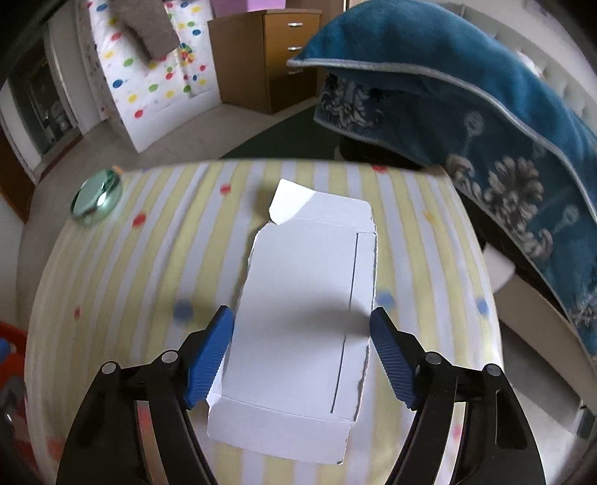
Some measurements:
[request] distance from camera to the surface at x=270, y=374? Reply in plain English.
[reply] Close to 4.0 inches.
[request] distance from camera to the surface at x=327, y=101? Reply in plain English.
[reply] Close to 12.2 inches.
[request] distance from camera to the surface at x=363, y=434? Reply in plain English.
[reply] Close to 3.4 inches.
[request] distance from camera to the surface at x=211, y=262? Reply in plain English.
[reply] Close to 5.3 inches.
